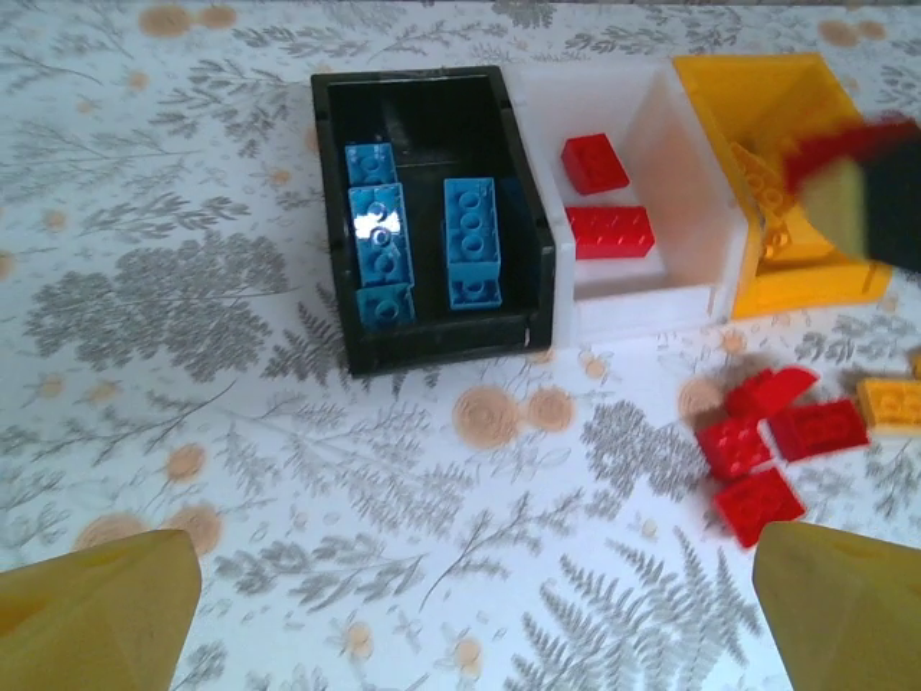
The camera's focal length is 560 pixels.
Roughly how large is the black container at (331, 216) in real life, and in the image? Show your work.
Actual size ≈ 18.2 cm
Opposite edges: (416, 70), (458, 360)
Size in the image = √((458 − 416)² + (360 − 70)²) = 293 px
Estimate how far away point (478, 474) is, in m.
0.331
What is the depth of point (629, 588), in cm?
31.6
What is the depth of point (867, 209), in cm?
19.2
